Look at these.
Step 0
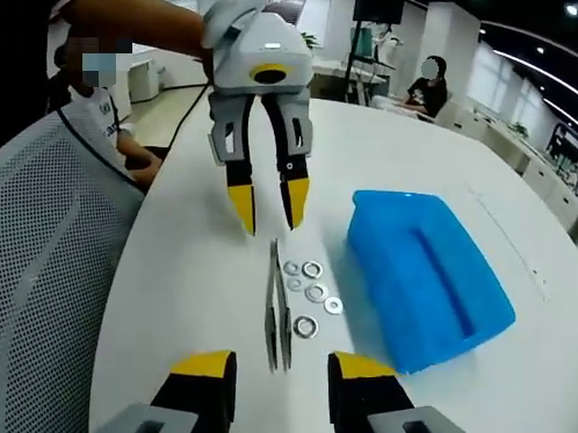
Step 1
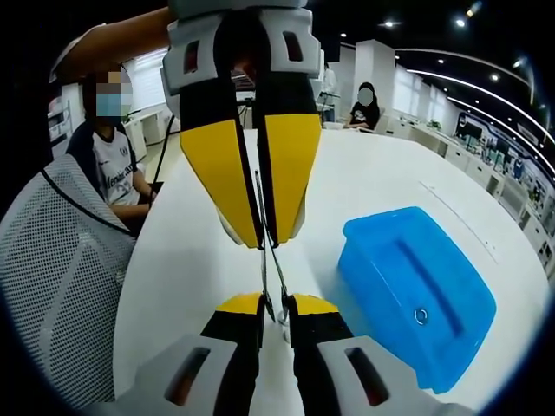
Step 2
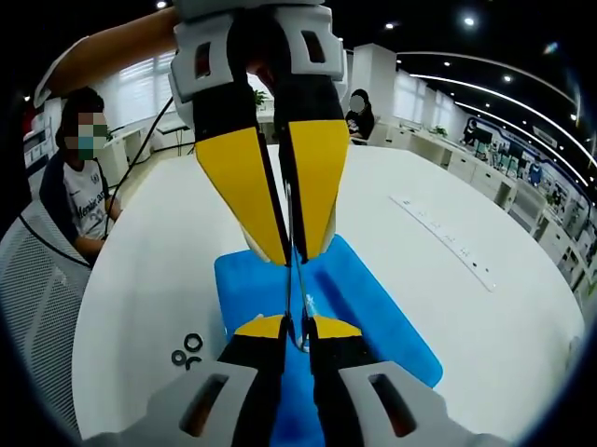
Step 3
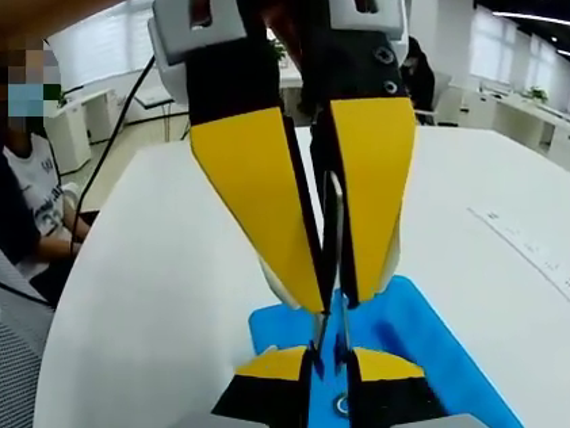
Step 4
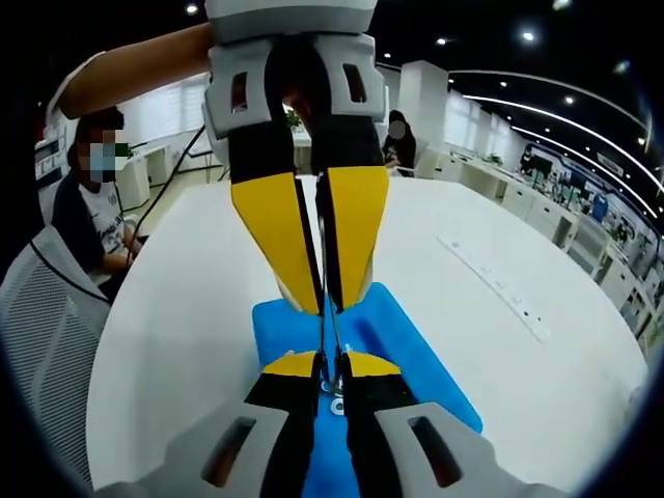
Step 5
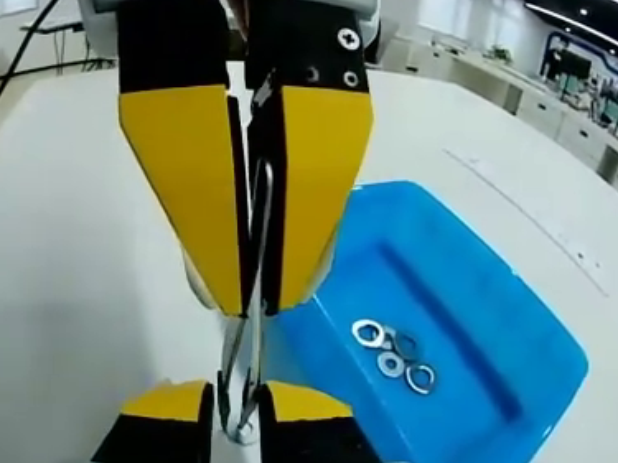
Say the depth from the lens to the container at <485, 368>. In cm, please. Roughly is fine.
It's 18 cm away.

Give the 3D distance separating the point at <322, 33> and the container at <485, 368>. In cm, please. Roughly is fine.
Roughly 19 cm in a straight line.

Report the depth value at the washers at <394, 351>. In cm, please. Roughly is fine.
Approximately 18 cm.

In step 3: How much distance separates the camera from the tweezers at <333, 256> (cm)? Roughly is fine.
Its depth is about 7 cm.

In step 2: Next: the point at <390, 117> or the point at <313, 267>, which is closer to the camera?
That would be the point at <313, 267>.

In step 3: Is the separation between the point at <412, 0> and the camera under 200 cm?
No

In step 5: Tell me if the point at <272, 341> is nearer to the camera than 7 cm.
No

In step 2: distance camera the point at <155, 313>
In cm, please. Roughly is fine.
Roughly 15 cm.

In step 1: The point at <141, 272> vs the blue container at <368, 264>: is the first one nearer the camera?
No

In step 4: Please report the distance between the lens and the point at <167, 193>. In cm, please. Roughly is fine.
Close to 264 cm.

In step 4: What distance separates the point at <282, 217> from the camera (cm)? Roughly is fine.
The point at <282, 217> sits about 6 cm away.

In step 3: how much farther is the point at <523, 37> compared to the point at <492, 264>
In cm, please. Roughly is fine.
The point at <523, 37> sits 300 cm further back.

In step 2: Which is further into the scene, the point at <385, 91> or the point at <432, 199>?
The point at <385, 91> is deeper.

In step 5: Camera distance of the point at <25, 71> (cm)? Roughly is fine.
The depth is 284 cm.

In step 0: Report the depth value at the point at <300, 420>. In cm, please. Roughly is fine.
Looks like 12 cm.

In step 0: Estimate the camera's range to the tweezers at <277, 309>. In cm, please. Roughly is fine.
The tweezers at <277, 309> sit about 18 cm away.

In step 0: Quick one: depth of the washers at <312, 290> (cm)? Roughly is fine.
The washers at <312, 290> sit about 20 cm away.

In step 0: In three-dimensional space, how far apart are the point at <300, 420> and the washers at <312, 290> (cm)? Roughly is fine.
approx 11 cm

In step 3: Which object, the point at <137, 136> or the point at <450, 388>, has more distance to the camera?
The point at <137, 136> is further away.

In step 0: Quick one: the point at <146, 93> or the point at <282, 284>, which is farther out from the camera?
The point at <146, 93> is deeper.

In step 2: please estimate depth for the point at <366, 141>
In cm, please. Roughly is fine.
The depth is 200 cm.

